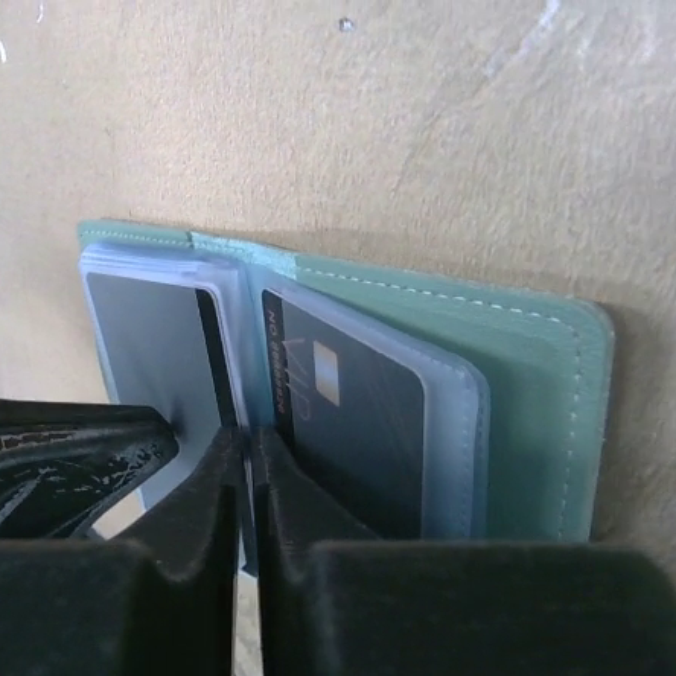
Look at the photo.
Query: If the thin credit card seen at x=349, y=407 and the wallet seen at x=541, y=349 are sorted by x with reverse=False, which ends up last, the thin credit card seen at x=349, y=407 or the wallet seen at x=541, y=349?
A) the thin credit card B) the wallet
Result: B
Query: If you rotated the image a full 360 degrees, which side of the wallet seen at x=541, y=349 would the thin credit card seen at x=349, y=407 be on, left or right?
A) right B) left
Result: B
